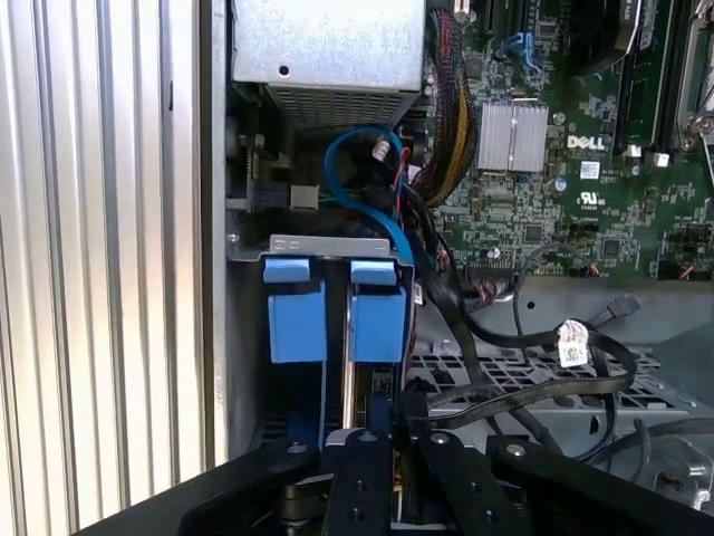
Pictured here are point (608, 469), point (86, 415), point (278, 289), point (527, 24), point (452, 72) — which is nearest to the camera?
point (278, 289)

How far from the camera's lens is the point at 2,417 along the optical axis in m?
0.33

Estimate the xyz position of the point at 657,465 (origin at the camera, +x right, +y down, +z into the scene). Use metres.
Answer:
(0.141, 0.090, 0.206)

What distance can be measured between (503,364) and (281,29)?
25.2 cm

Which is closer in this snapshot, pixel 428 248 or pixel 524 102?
pixel 428 248

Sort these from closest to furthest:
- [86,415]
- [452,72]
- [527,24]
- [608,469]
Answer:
[452,72]
[608,469]
[527,24]
[86,415]

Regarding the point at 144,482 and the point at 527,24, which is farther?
the point at 144,482

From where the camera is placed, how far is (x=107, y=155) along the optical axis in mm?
303

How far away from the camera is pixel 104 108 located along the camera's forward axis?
11.74 inches

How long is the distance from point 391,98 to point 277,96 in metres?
0.04

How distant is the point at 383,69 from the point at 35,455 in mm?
378

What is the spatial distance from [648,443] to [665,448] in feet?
0.05

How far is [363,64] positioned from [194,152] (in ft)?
0.65

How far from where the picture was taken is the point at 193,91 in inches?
11.82

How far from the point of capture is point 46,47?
0.29 m

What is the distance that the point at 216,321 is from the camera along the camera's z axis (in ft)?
0.50

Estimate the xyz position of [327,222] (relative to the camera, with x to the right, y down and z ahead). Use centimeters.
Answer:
(-1.5, -2.5, 22.1)

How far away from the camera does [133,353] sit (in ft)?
1.07

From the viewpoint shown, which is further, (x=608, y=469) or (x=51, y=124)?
(x=51, y=124)

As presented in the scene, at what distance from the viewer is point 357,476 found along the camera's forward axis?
3.67 inches

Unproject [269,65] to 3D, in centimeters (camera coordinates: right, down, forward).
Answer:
(-2.9, -6.8, 14.3)

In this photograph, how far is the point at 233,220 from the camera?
16.3cm

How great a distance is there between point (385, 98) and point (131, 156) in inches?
8.77
